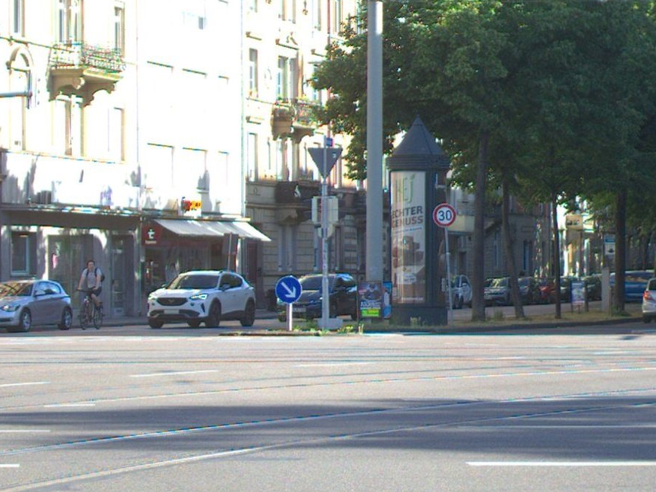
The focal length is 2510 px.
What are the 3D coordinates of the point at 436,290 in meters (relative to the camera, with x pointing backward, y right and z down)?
(-65.00, 2.82, 1.15)

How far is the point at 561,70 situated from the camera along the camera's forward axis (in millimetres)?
69231

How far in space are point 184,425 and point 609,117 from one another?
165 ft

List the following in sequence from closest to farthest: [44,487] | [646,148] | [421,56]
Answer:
1. [44,487]
2. [421,56]
3. [646,148]

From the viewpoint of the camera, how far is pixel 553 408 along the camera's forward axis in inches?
883

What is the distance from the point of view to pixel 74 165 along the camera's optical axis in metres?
80.2

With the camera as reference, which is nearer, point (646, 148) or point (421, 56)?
point (421, 56)

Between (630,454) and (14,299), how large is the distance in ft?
162

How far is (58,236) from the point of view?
7945 centimetres

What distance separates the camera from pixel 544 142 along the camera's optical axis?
7725 centimetres

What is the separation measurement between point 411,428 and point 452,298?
45.4m

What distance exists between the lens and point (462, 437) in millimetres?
19041

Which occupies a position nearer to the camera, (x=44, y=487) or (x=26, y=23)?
(x=44, y=487)

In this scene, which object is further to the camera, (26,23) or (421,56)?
(26,23)

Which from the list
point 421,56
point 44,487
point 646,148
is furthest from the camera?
point 646,148

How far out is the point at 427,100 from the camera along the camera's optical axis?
71.4 meters

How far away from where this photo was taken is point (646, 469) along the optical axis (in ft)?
55.0

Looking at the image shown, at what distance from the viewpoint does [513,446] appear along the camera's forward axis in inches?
724

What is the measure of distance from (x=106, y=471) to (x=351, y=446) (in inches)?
101

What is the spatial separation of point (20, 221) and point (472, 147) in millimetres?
14193

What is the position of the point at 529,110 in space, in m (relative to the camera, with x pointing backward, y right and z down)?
(-72.88, 5.86, -3.92)

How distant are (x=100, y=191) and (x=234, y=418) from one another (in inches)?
2334

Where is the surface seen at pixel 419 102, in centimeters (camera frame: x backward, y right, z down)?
(-7014, 257, -400)
